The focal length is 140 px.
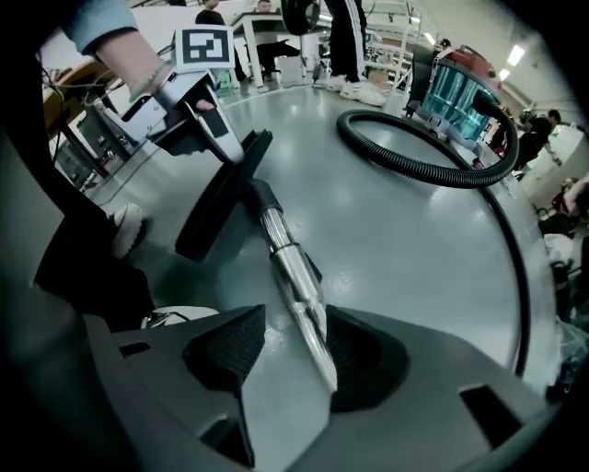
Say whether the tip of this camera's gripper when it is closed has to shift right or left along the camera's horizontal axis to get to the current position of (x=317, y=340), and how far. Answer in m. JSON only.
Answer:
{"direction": "right", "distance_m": 0.031}

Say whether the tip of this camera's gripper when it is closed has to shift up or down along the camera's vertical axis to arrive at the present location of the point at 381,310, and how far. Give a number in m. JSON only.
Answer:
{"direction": "down", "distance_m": 0.036}

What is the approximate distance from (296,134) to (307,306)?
1.374 feet

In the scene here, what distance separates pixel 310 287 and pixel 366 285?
0.08m

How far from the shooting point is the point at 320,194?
228mm

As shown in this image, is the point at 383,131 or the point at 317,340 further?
the point at 383,131

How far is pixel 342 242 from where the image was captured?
187 millimetres

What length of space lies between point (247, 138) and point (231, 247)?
205 mm

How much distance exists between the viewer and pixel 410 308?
139mm

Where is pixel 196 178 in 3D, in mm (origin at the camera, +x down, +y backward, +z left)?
(-147, -286, 240)

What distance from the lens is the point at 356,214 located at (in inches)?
8.14

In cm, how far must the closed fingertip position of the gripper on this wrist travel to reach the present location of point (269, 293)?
6.4

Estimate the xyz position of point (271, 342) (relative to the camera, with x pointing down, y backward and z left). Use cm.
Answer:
(12.0, -13.7, 2.6)

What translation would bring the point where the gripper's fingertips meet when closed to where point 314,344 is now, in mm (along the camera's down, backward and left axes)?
(53, -12, -27)

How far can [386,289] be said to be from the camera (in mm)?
154

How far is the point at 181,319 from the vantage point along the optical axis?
0.15 m

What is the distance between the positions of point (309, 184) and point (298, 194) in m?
0.03

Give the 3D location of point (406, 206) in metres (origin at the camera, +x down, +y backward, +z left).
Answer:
(-0.056, -0.208, -0.203)

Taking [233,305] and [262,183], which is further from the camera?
[262,183]

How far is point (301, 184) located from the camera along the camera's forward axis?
0.794ft

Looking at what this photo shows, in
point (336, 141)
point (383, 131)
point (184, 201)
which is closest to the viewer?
point (184, 201)

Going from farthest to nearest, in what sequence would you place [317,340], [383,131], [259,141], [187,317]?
1. [383,131]
2. [259,141]
3. [187,317]
4. [317,340]

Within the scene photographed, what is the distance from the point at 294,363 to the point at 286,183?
0.27 m

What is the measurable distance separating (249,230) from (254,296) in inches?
3.85

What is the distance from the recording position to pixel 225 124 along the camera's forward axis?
0.449 ft

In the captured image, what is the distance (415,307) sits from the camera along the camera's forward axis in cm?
13.8

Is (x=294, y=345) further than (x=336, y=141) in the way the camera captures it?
No
